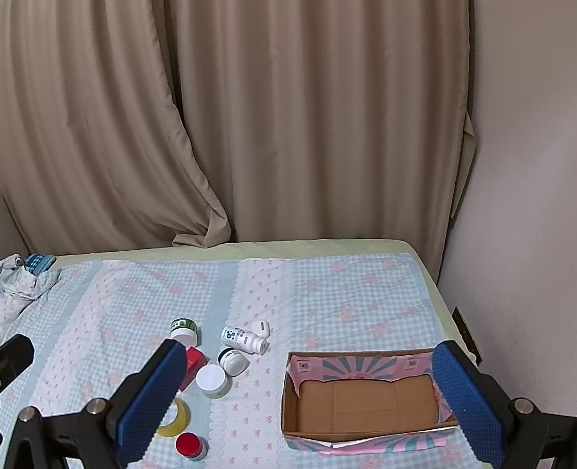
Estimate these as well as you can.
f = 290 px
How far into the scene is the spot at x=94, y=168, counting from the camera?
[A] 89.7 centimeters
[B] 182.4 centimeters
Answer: [A] 89.7 centimeters
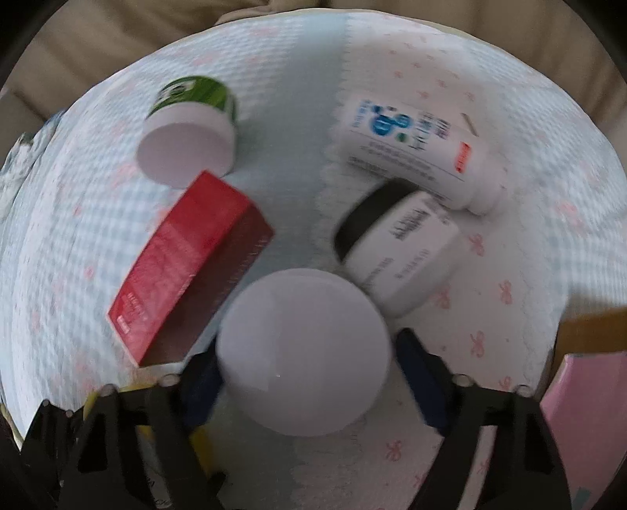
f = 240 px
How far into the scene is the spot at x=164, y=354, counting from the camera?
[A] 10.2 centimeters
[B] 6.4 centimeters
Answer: [A] 10.2 centimeters
